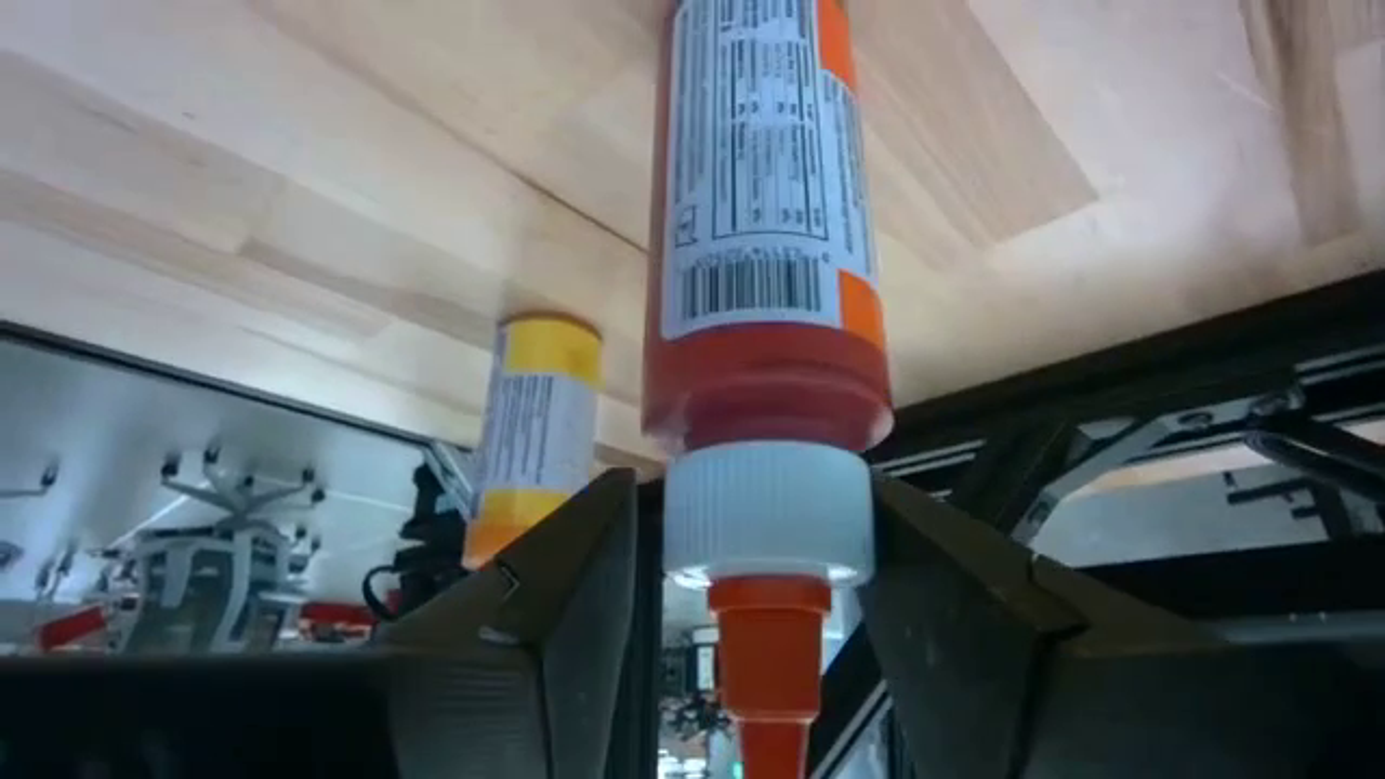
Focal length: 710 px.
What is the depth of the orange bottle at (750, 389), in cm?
9.6
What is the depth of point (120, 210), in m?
0.18
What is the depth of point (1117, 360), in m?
0.23
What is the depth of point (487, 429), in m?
0.21
